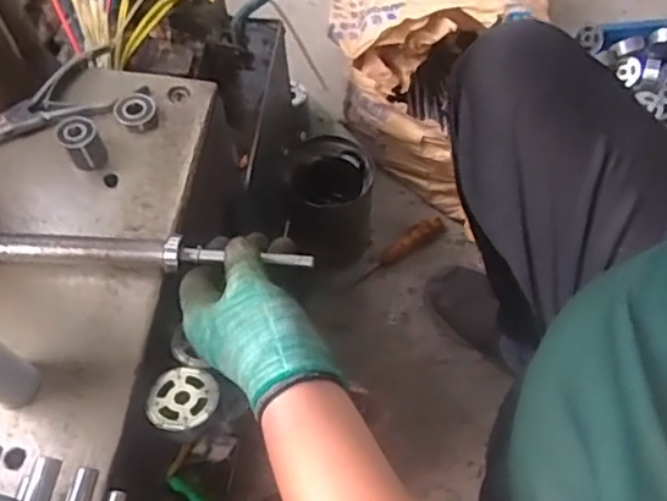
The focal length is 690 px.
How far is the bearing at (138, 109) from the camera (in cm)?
59.1
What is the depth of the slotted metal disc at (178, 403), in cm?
50.5
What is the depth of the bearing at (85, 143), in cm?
55.9
